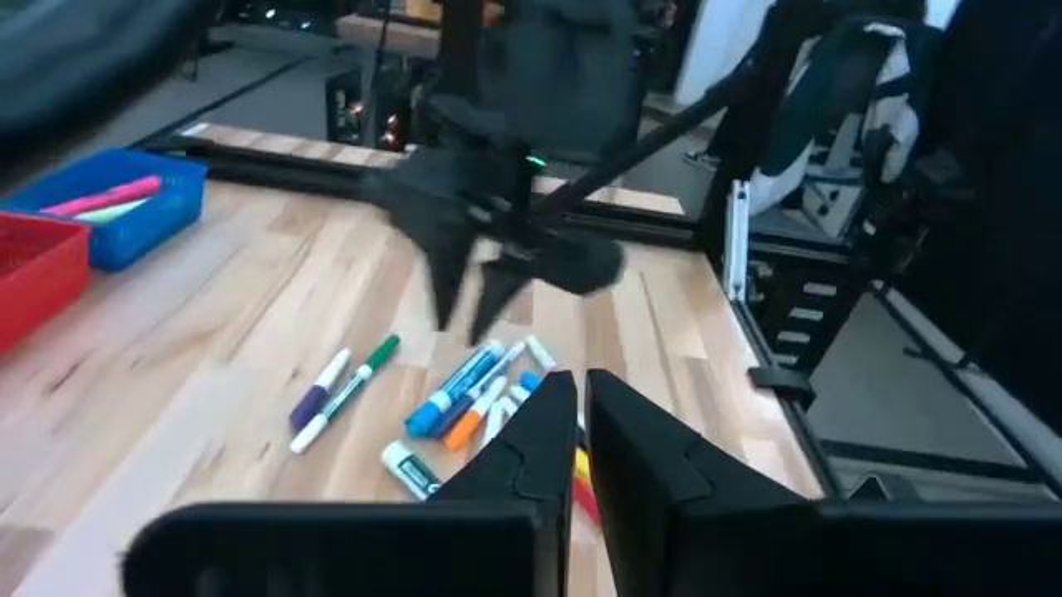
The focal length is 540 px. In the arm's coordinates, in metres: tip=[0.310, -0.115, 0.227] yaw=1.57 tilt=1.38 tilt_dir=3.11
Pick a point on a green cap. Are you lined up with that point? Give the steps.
Green cap: pixel (385, 350)
Going straight down, the gripper lands: below the picture
Gap right in the picture ~ -0.110 m
Gap up in the picture ~ 0.285 m
Picture right, in the arm's axes = (cos(yaw), sin(yaw)) = (cos(1.57), sin(1.57)) = (0.001, 1.000)
Picture up, in the arm's axes = (-sin(yaw), cos(yaw)) = (-1.000, 0.001)
Move = gap right * picture right + gap up * picture up = -0.110 * (0.001, 1.000) + 0.285 * (-1.000, 0.001) = (-0.285, -0.110) m
Target = tip + move = (0.310, -0.115) + (-0.285, -0.110) = (0.025, -0.225) m
Distance to move = sqrt((-0.285)**2 + (-0.110)**2) = 0.305 m
Lined up (within 0.02 m)? 0.305 >= 0.02, so no
